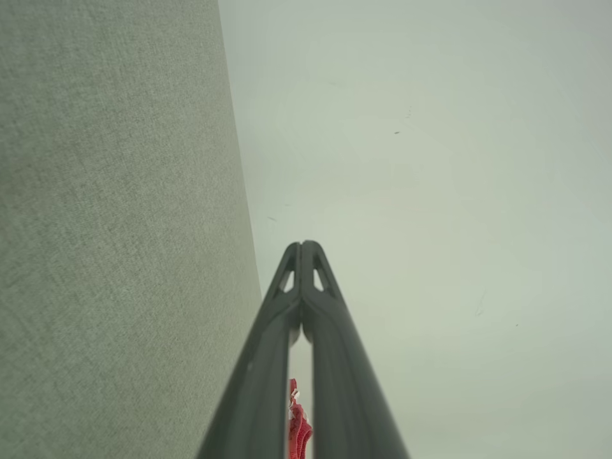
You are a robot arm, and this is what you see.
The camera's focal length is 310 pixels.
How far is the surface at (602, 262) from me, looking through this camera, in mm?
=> Roughly 628 mm.
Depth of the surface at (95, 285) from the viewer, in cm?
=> It's roughly 17.2 cm from the lens.
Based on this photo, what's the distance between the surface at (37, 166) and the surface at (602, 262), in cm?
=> That's roughly 88.9 cm.
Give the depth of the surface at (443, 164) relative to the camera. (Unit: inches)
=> Close to 24.5 in.
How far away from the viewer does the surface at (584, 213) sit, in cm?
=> That's 58.4 cm.
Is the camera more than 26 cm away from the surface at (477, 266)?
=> yes
